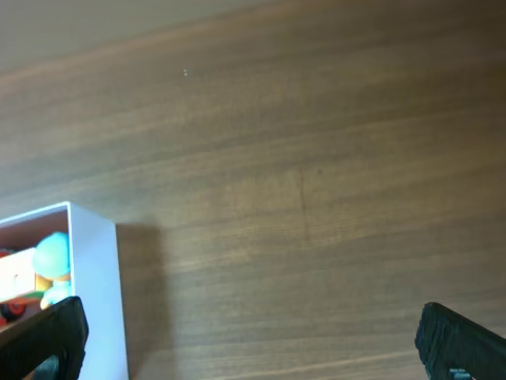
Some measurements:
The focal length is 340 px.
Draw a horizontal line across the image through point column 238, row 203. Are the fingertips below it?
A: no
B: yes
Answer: B: yes
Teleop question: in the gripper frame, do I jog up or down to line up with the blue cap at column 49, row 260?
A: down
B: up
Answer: A: down
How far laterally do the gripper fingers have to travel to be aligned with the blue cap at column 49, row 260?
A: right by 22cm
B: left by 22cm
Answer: B: left by 22cm
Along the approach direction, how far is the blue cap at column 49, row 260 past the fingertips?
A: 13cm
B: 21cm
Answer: B: 21cm
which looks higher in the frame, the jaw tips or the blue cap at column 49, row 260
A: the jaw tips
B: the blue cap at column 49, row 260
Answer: B: the blue cap at column 49, row 260
